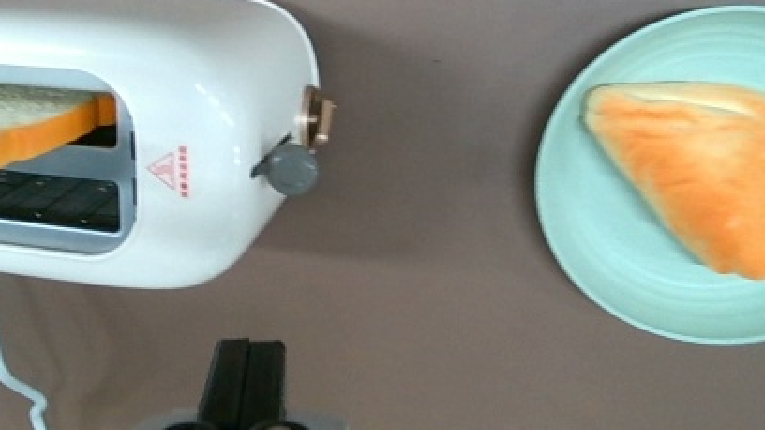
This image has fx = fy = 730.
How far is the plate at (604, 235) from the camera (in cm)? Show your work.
Actual size ≈ 19.7 cm
Edges: (715, 8), (715, 342)
Apparent size = 342 − 8 = 334 px
Distance from the camera = focal length × actual size ÷ apparent size = 730 × 19.7 ÷ 334 = 43.1 cm
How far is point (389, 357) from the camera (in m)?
0.493
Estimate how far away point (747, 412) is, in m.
0.447
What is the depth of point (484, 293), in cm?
46.7
